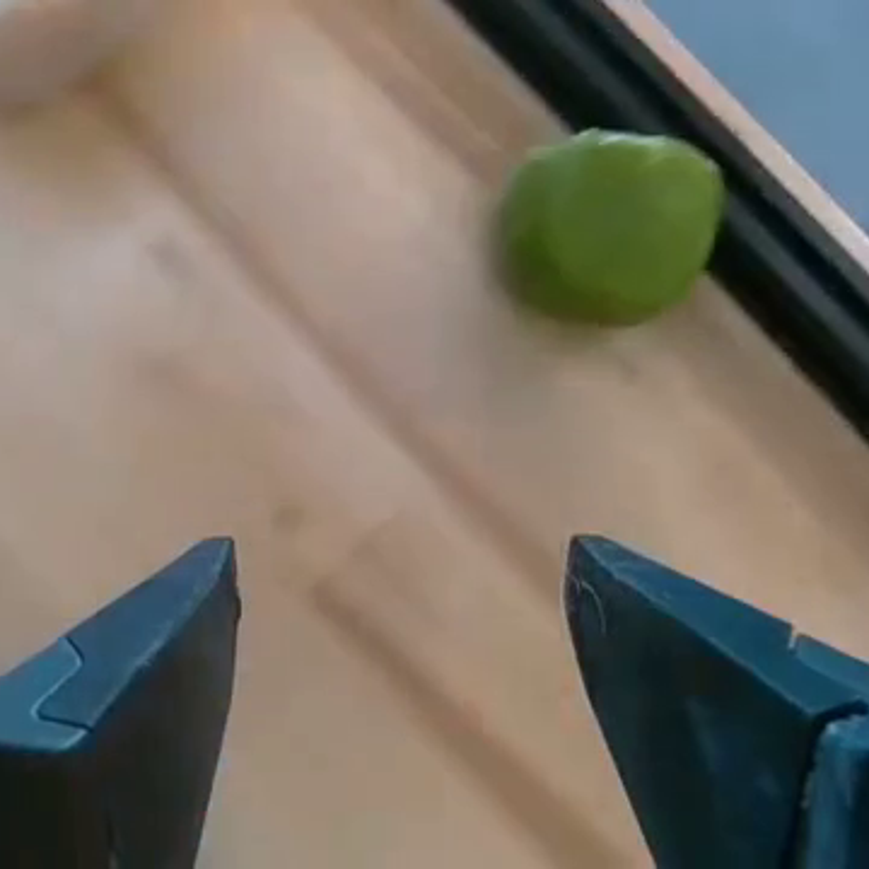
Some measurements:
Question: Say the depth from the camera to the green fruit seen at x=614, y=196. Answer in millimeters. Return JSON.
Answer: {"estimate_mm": 174}

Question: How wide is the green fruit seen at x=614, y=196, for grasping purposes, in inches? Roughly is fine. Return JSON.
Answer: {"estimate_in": 2}

